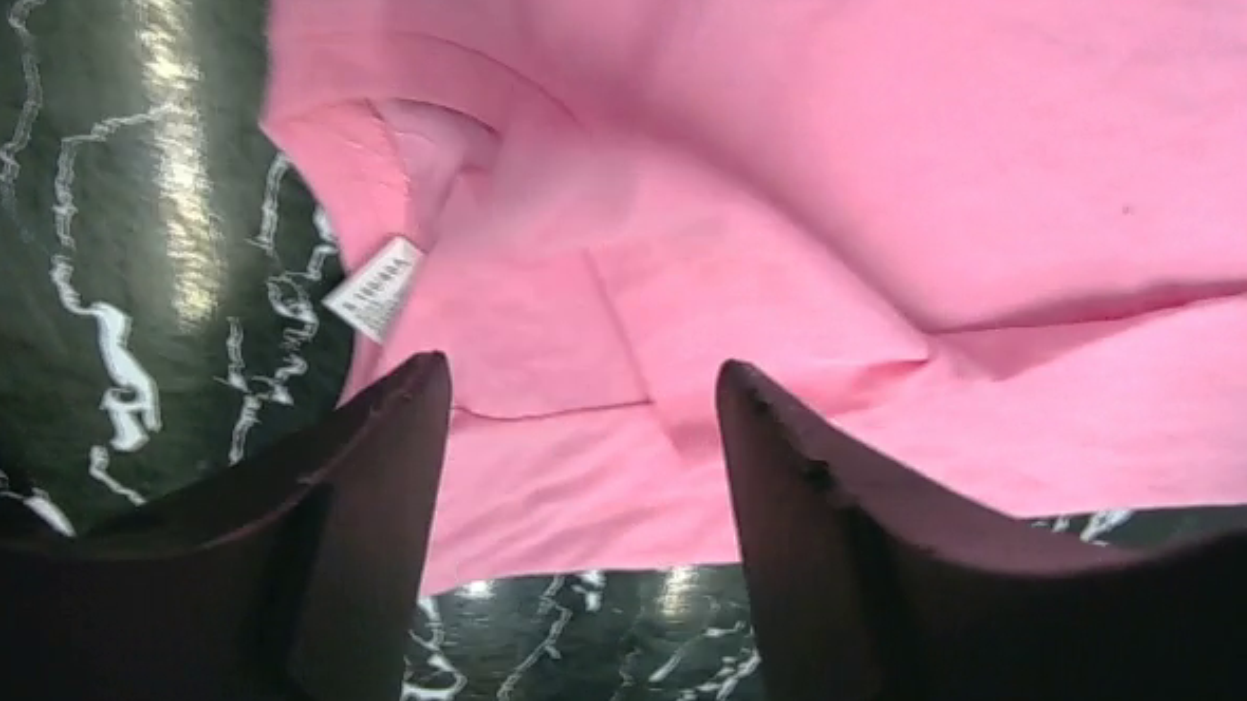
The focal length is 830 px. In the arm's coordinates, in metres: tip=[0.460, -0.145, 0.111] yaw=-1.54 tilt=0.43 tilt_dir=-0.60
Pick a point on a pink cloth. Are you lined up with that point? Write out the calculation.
Pink cloth: pixel (831, 68)
Where the gripper would land: (499, 173)
Offset right in the image ≈ 0.096 m
Offset up in the image ≈ 0.024 m
Image right, in the arm's axes = (cos(yaw), sin(yaw)) = (cos(-1.54), sin(-1.54)) = (0.031, -1.000)
Image up, in the arm's axes = (-sin(yaw), cos(yaw)) = (1.000, 0.031)
Move = offset right × image right + offset up × image up = 0.096 × (0.031, -1.000) + 0.024 × (1.000, 0.031) = (0.027, -0.095) m
Goal = tip + move = (0.460, -0.145) + (0.027, -0.095) = (0.487, -0.240) m
Length of the move = √(0.027² + (-0.095)²) = 0.099 m
Lined up (within 0.02 m)? 0.099 ≥ 0.02, so no
